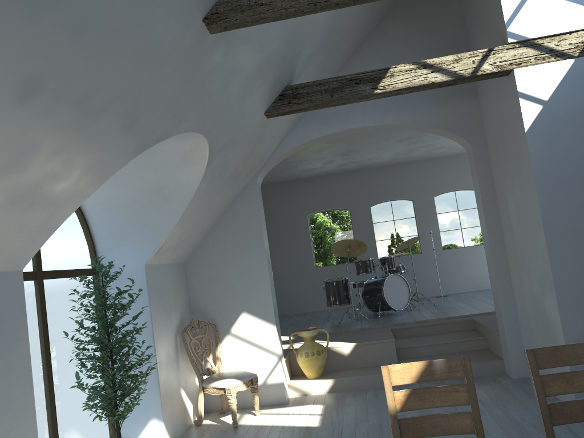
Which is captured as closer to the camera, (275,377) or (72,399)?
(72,399)

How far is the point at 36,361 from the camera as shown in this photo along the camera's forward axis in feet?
13.2

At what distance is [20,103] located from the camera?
2.24 meters

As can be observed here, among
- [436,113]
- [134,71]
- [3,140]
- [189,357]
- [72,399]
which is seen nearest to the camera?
[3,140]

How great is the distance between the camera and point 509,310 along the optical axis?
5.70 meters

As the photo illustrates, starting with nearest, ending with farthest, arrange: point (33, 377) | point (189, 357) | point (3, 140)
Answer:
point (3, 140)
point (33, 377)
point (189, 357)

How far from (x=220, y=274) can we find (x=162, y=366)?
4.62 ft

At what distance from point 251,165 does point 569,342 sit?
3.60 metres

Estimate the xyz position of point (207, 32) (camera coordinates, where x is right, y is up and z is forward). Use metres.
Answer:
(-0.52, 1.15, 3.11)

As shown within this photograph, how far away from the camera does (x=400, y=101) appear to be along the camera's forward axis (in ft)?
19.8

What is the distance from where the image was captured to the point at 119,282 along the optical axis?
16.7ft

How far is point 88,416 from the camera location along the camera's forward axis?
4603 millimetres

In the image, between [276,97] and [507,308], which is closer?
[276,97]

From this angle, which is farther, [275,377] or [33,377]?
[275,377]

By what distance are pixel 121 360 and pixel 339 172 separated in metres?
7.49

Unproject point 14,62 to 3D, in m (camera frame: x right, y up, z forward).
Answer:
(-1.13, 0.64, 2.07)

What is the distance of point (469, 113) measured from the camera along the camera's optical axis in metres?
5.91

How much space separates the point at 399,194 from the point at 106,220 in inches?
289

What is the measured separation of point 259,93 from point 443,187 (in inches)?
290

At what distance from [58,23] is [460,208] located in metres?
9.99

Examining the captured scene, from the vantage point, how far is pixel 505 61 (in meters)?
4.68

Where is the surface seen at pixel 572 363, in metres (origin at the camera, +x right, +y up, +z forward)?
(1.44, -0.74, 2.60)

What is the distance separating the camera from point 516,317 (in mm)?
5680
